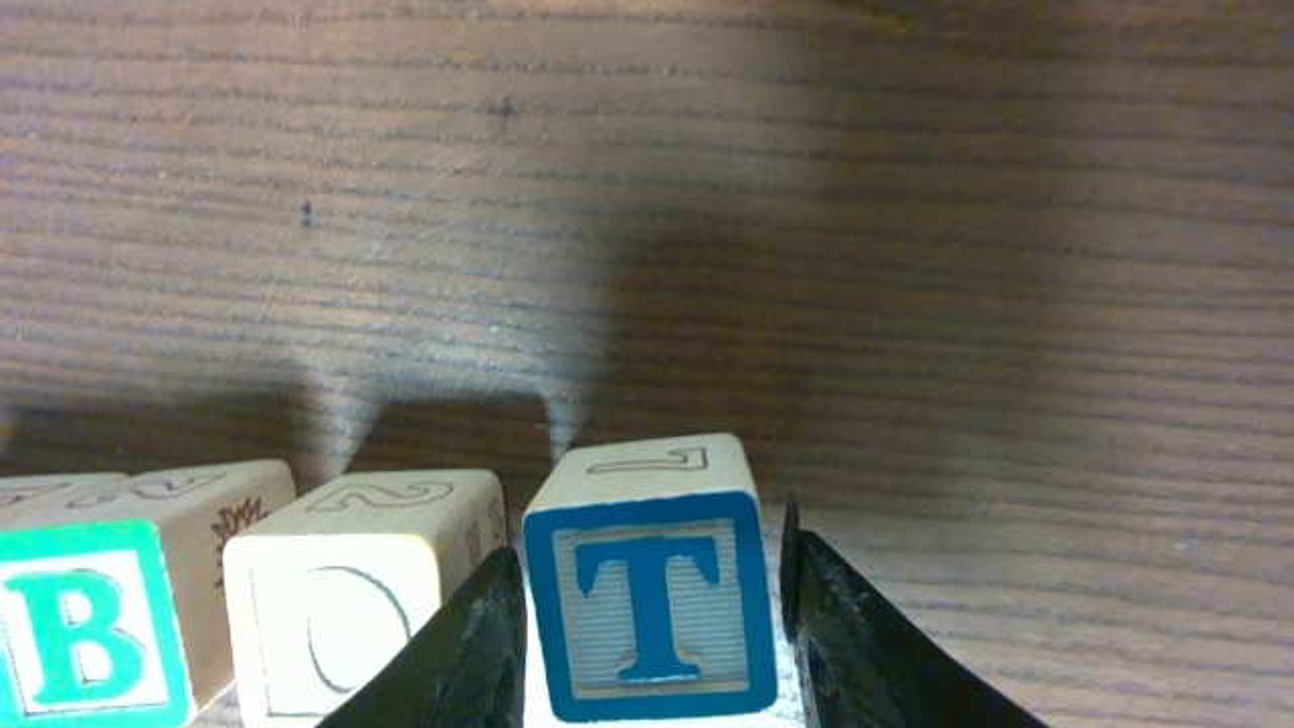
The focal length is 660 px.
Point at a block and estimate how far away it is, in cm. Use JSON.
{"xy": [643, 547], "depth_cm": 8.2}
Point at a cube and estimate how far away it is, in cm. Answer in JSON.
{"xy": [114, 623], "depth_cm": 8.9}
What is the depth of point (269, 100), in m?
0.110
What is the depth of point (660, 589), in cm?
8.2
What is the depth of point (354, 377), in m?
0.114
